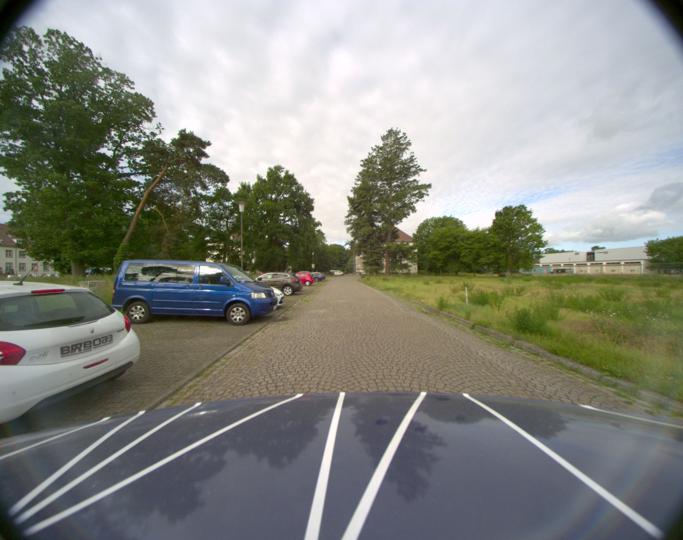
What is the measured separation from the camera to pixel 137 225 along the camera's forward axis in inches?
1201

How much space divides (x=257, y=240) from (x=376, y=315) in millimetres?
41395

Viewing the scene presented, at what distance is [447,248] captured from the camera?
176ft

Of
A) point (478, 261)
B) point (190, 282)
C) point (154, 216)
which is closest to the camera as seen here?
point (190, 282)

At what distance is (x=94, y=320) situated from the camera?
315cm

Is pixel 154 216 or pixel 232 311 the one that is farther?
pixel 154 216

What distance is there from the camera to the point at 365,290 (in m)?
20.5

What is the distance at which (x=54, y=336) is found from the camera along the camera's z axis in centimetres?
255

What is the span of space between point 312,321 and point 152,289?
490 centimetres

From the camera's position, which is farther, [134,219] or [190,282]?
[134,219]

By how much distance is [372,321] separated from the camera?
794 cm

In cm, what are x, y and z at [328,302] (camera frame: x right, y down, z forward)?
(-80, 161, 1318)

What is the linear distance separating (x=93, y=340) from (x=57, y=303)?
63 centimetres

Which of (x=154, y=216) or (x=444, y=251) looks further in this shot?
(x=444, y=251)

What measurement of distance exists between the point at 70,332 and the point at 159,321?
259 inches

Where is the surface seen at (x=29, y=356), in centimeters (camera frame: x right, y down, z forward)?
(-305, 81, 234)

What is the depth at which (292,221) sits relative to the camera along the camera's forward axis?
177 feet

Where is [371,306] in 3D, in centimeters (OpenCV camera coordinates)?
(136, 158, 1128)

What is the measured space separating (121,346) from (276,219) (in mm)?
53045

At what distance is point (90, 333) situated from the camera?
2899 mm

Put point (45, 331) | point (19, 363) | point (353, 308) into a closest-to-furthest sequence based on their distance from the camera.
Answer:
point (19, 363) < point (45, 331) < point (353, 308)

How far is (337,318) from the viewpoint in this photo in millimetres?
8565

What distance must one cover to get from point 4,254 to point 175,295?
363ft
